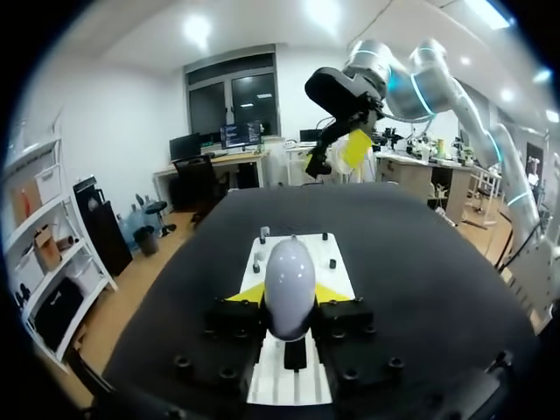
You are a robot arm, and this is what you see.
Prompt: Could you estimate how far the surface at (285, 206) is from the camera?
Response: 524 mm

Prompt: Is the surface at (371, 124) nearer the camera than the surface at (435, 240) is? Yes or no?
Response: yes

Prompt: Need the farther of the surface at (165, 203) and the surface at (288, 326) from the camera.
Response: the surface at (165, 203)

